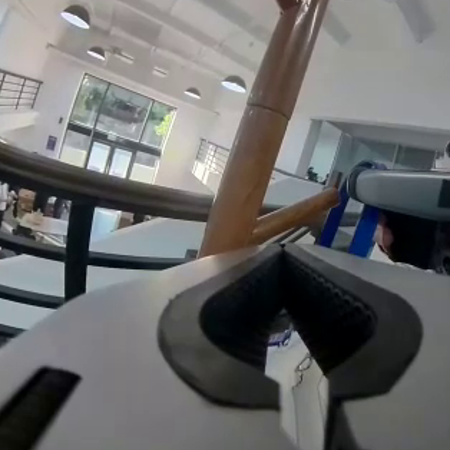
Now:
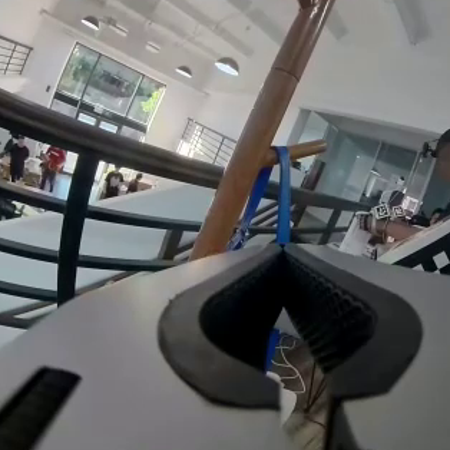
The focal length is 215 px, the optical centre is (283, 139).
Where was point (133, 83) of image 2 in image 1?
[145, 108]
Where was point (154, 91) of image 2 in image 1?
[165, 114]
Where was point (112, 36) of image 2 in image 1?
[119, 64]
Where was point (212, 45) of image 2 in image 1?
[218, 64]
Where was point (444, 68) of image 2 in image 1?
out of view
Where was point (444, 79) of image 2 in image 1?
out of view
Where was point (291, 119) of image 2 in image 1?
[301, 132]
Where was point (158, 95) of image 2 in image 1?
[170, 118]
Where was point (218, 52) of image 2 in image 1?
[224, 71]
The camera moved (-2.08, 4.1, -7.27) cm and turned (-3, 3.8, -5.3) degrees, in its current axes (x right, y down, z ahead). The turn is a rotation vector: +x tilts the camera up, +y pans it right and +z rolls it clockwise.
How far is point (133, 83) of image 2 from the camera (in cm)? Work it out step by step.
Match in image 1: (145, 108)
Lens distortion: too large to triangulate
Depth ≈ 516.4 cm
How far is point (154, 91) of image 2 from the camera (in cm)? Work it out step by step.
Match in image 1: (165, 114)
Lens distortion: too large to triangulate
Depth ≈ 548.6 cm
